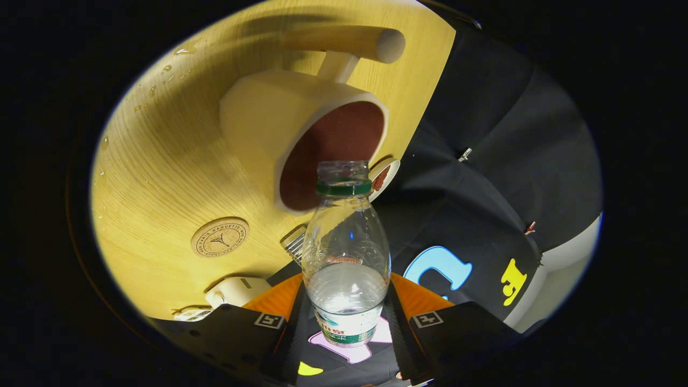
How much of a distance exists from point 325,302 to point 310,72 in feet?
0.691

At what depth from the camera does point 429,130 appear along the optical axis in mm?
884

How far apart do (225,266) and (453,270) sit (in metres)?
0.808

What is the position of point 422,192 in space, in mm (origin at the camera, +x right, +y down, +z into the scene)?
(364, -48, 818)

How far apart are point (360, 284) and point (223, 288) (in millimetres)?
321

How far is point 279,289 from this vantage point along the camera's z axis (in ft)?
0.335

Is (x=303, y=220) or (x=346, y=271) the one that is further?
(x=303, y=220)

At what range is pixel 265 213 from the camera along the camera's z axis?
10.05 inches

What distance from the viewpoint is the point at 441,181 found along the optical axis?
34.26 inches

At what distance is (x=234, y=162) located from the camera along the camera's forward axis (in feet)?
0.460

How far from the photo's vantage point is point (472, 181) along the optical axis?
85.5cm

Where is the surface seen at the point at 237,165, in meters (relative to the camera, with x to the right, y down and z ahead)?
(-0.109, -0.039, 0.147)

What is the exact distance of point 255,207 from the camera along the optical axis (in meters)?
0.220

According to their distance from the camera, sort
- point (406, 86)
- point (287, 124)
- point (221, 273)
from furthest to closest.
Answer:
point (406, 86) > point (221, 273) > point (287, 124)

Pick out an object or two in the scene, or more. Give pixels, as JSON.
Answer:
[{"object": "yellow wood-grain table", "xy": [150, 161]}, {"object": "green neck ring", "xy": [345, 189]}]

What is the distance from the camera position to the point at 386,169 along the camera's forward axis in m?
0.547

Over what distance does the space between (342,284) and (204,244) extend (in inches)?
7.77

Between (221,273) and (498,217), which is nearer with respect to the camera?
(221,273)
